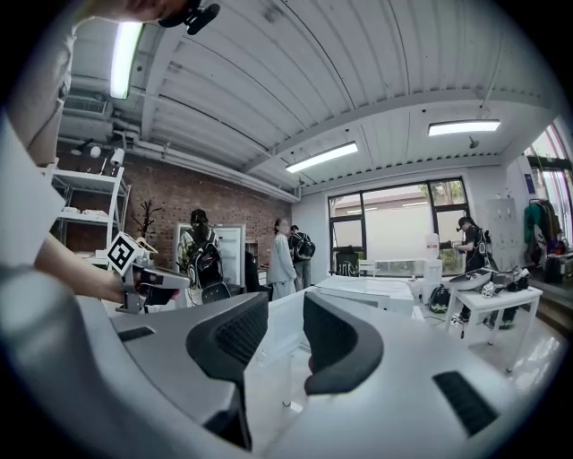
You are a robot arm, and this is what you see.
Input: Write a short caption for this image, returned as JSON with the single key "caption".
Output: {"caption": "Fisheye view past a gripper's dark jaws into a bright workshop with several people"}
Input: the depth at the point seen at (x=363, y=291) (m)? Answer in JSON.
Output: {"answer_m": 0.51}
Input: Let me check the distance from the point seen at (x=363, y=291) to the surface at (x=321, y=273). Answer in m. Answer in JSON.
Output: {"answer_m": 3.33}
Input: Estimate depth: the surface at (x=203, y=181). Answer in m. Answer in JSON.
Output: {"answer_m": 2.28}
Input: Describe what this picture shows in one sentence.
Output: A wide fisheye view from a gripper with dark ridged jaws shows a bright room with white tables, a brick wall, large windows, ceiling lights and several people standing around.
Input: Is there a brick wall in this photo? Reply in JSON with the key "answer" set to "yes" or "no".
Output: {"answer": "yes"}
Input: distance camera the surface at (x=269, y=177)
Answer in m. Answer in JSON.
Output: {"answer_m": 3.38}
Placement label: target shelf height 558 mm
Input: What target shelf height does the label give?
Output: 558 mm
